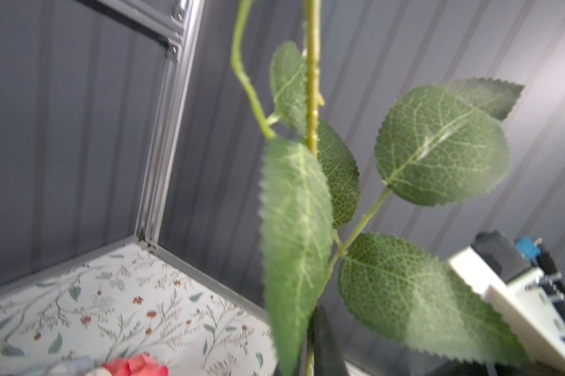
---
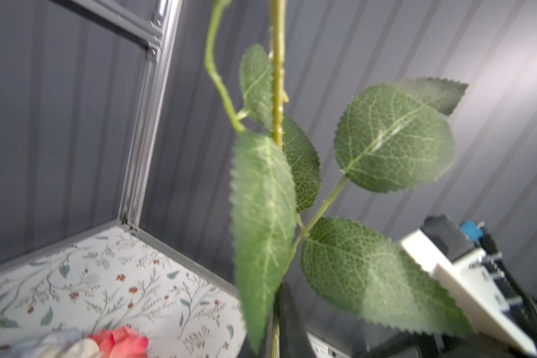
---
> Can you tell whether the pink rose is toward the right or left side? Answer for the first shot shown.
left
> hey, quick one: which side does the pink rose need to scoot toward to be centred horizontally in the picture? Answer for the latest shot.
right
